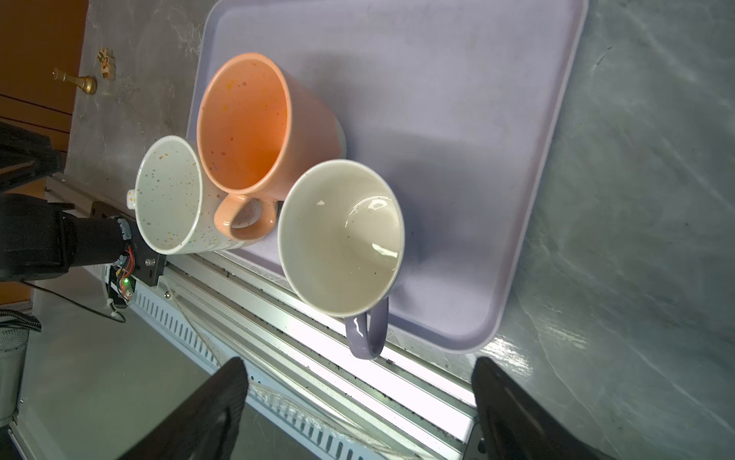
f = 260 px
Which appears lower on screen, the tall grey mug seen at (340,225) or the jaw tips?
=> In the image, the jaw tips appear lower than the tall grey mug seen at (340,225).
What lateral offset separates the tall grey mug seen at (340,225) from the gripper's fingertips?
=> The lateral offset of the tall grey mug seen at (340,225) from the gripper fingertips is 1.8 cm to the left.
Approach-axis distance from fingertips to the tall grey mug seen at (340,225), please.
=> Counting only the direction the gripper points, the tall grey mug seen at (340,225) is ahead of the jaw tips by 13.9 cm.
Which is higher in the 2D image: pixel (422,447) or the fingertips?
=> In the 2D image, the fingertips appear higher than pixel (422,447).
